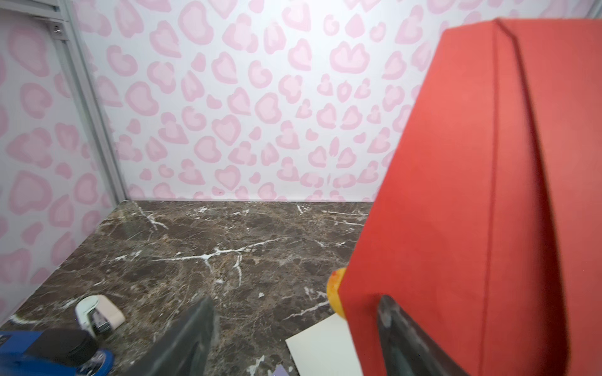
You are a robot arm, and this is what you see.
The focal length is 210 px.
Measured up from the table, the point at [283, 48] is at 14.2 inches.
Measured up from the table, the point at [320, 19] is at 16.5 inches.
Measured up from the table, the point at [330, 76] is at 12.5 inches.
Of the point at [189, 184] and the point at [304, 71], the point at [304, 71] is higher.
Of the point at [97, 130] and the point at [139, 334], the point at [139, 334] is lower.
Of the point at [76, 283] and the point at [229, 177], the point at [76, 283] is lower.
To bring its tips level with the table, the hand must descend 10.1 inches.
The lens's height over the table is 13.7 inches.
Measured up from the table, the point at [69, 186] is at 3.1 inches.
